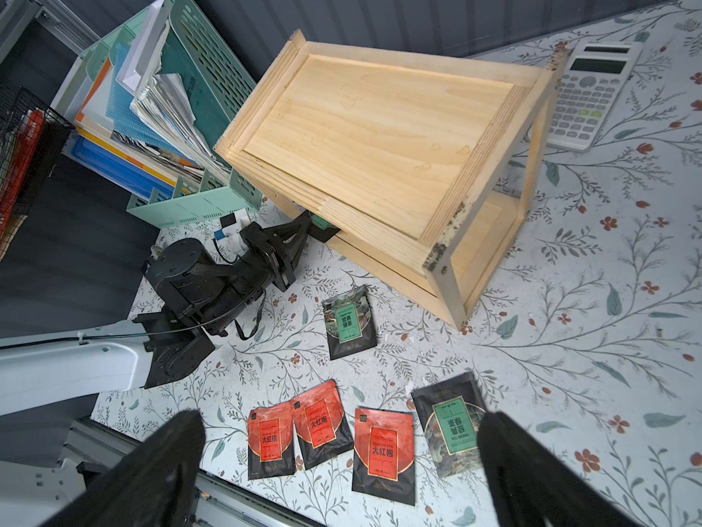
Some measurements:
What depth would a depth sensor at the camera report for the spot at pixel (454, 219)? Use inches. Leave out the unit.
8.0

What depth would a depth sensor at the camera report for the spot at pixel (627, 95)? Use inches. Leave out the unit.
16.1

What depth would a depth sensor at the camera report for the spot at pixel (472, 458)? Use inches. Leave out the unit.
13.5

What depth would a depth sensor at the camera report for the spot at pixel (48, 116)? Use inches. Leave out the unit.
18.9

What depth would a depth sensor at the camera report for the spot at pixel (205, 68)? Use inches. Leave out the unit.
20.4

